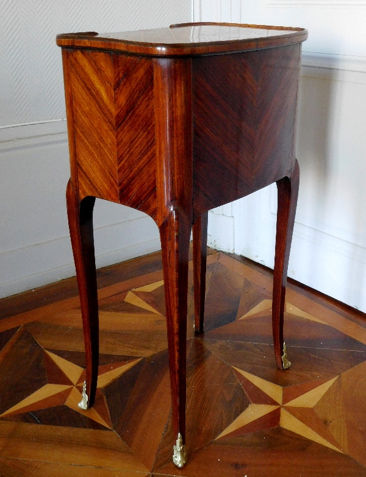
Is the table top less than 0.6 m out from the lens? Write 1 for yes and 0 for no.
0
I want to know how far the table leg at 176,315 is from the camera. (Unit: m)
1.37
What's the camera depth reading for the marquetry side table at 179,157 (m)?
1.28
